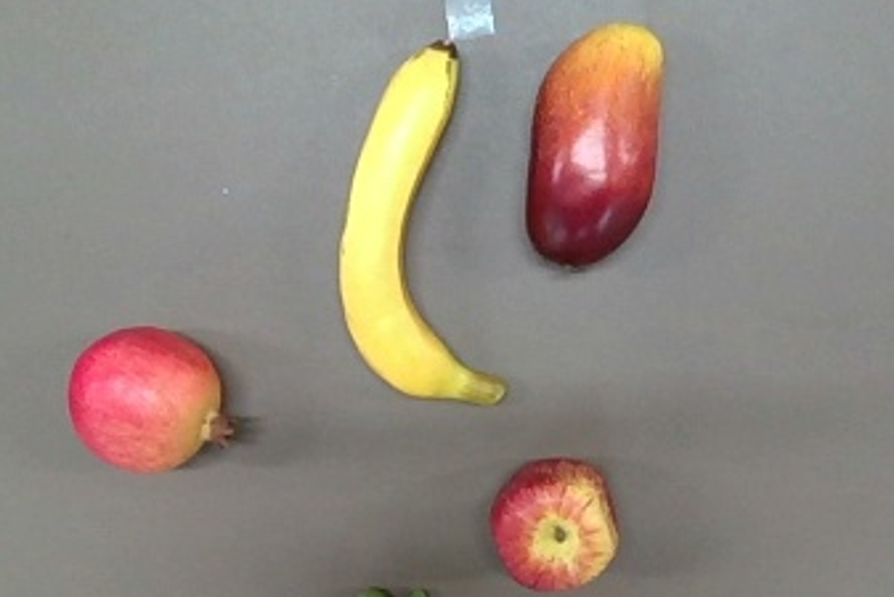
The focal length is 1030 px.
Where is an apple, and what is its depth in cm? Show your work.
Pixel: (555, 513)
Endpoints: (554, 460), (554, 590)
Size in pixels = 590 − 460 = 130 px
Real size ≈ 6.9 cm
Depth = focal length × real size ÷ size in pixels = 1030 × 6.9 ÷ 130 = 54.7 cm
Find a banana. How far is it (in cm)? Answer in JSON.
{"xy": [396, 340], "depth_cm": 54.5}
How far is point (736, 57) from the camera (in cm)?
53.7
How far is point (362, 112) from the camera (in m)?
0.549
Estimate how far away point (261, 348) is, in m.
0.582
